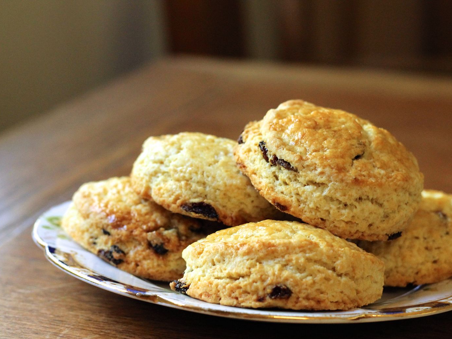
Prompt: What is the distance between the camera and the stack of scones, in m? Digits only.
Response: 0.322

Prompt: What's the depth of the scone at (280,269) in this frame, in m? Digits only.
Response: 0.282

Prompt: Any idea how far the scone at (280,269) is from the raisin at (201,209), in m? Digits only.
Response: 0.047

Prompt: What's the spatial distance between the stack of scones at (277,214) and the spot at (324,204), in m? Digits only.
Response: 0.027

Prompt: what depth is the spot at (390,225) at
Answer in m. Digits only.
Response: 0.309

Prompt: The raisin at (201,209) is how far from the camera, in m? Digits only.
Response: 0.316

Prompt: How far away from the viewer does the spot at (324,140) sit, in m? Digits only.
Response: 0.309

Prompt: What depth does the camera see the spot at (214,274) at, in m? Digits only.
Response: 0.289

